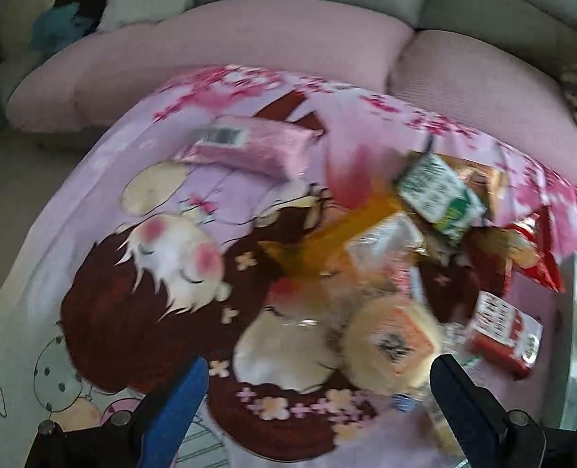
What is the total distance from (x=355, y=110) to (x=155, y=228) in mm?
235

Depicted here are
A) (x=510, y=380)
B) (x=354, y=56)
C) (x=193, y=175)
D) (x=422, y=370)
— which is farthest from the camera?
(x=354, y=56)

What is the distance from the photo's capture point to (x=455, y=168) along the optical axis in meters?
0.21

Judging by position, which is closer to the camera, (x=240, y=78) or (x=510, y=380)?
(x=510, y=380)

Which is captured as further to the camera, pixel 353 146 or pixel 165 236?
pixel 353 146

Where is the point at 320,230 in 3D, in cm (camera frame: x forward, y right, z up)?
(17.4, 1.9, 0.2)

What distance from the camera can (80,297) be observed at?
0.622 feet

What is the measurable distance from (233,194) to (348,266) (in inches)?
4.62

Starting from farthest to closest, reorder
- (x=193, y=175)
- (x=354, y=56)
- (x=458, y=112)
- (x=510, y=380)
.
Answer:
(x=354, y=56) > (x=458, y=112) > (x=193, y=175) > (x=510, y=380)

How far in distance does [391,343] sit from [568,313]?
0.565ft

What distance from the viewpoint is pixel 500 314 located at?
155 millimetres

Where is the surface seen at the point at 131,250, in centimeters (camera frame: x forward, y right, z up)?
(20.9, -12.5, -0.9)

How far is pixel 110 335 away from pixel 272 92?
11.80 inches

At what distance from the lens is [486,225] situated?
19.3cm

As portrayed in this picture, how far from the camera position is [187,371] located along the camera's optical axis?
92 mm

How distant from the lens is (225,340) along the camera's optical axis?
179 millimetres

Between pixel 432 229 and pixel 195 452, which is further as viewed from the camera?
pixel 432 229

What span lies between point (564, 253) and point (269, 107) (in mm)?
349

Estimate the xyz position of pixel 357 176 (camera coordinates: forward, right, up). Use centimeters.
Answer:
(24.3, 5.8, 5.0)

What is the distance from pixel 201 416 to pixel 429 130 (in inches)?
13.50

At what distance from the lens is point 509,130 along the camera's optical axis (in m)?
0.31

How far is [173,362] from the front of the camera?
0.556 ft

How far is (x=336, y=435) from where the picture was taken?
143mm
